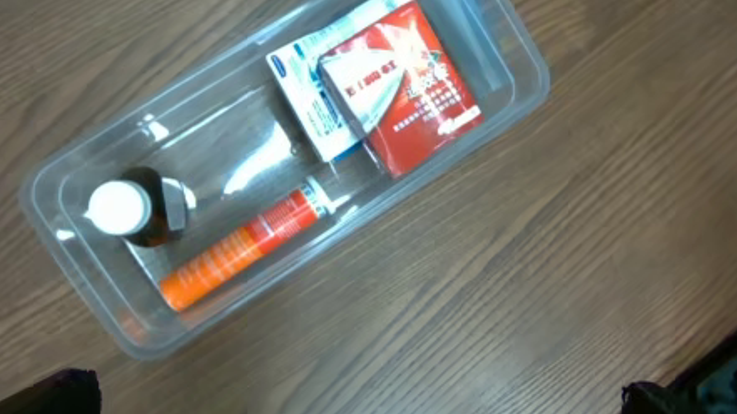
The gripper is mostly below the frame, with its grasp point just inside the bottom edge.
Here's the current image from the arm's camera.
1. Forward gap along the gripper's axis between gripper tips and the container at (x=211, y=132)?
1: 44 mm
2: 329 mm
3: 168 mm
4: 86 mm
2
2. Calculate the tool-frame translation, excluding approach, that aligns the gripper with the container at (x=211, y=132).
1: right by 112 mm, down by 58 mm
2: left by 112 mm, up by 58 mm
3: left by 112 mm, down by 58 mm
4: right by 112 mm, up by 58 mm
3
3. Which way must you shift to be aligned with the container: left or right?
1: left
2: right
1
